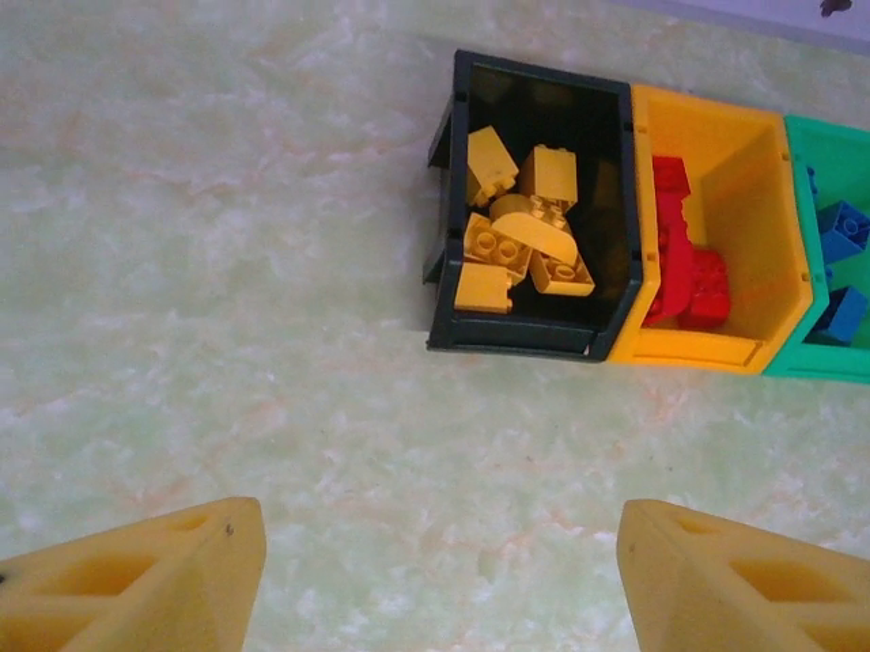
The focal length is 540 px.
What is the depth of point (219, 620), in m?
0.08
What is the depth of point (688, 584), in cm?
6.9
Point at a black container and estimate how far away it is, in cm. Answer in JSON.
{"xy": [536, 105], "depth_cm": 35.2}
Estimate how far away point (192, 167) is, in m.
0.35
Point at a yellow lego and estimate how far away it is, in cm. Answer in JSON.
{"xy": [494, 170], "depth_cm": 36.4}
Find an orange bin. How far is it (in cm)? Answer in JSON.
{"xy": [732, 148], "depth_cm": 39.4}
